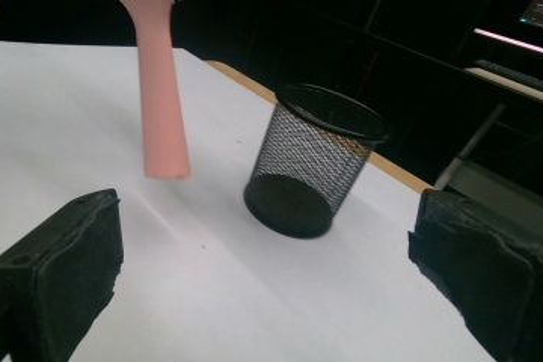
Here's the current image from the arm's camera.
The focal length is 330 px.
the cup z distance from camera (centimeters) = 21.4
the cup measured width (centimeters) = 7.6
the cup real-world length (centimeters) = 12.7
